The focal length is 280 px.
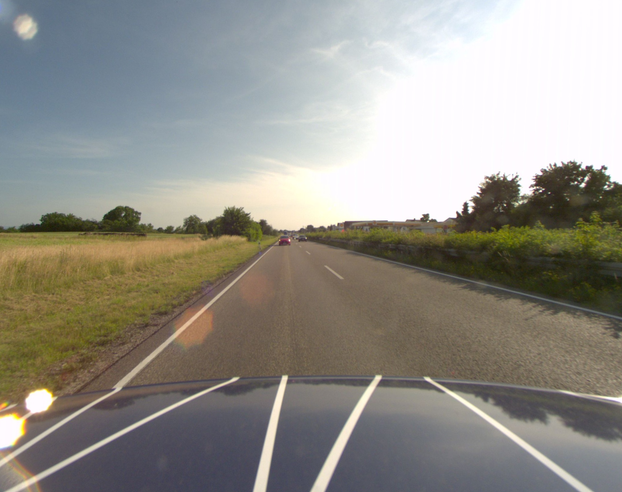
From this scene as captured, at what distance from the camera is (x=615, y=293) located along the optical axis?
631cm

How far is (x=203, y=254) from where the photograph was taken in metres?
21.4

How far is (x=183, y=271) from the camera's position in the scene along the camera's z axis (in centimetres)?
1398

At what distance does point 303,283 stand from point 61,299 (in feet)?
23.1

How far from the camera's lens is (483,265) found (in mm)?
9862

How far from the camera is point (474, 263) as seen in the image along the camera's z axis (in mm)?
10387

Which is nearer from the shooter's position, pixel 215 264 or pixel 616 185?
pixel 215 264

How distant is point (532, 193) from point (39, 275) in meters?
41.3

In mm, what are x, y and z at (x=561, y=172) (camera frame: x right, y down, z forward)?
(23242, -6940, 28400)

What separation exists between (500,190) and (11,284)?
1663 inches

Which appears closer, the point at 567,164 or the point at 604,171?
the point at 604,171

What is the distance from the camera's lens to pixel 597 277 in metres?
6.59

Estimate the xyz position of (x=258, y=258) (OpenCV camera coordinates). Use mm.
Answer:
(-3948, 870, 19538)

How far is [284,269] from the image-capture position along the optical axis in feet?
42.7

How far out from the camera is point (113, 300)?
25.3 ft

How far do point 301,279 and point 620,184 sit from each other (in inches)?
1242

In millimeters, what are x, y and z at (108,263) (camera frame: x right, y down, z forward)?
(-9747, 856, 12353)

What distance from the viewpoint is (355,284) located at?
908cm

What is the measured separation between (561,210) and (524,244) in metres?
26.2

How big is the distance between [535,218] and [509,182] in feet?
20.8

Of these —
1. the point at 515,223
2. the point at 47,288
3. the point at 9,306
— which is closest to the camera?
the point at 9,306

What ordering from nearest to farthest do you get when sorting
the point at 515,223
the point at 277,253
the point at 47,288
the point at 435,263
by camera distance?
the point at 47,288 → the point at 435,263 → the point at 277,253 → the point at 515,223

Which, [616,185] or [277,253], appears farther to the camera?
[616,185]
